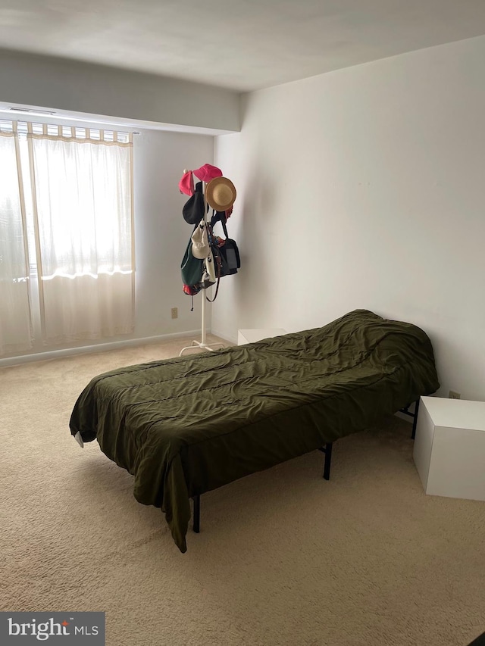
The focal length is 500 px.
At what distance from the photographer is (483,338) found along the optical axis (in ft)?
9.78

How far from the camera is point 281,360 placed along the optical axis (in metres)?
3.22

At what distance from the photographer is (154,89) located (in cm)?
399

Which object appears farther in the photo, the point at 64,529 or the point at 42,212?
the point at 42,212

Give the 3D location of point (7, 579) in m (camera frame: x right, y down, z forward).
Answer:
(-0.93, 1.02, 1.98)

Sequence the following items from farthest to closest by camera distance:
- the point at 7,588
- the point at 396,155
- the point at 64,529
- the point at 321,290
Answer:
the point at 321,290
the point at 396,155
the point at 64,529
the point at 7,588

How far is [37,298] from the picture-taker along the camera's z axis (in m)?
4.38

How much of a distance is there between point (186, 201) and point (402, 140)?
7.84 feet

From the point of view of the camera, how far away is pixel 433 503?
2570mm

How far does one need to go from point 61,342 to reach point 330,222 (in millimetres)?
2629

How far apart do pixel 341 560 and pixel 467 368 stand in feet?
5.06

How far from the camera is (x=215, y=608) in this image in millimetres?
1882

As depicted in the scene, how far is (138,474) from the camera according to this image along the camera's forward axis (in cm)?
223

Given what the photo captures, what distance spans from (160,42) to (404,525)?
9.89 ft

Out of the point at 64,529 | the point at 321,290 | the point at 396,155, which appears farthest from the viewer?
the point at 321,290

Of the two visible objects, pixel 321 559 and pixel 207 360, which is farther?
pixel 207 360

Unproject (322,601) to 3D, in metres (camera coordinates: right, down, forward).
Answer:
(0.31, 1.08, 1.92)

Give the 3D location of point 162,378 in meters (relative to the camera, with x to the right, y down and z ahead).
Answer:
(-0.46, 0.32, 2.85)

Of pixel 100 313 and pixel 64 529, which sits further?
pixel 100 313

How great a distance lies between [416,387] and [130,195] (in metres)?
3.08

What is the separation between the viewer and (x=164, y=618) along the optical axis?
1.83m

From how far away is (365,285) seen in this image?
12.0 ft

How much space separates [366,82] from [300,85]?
680 mm
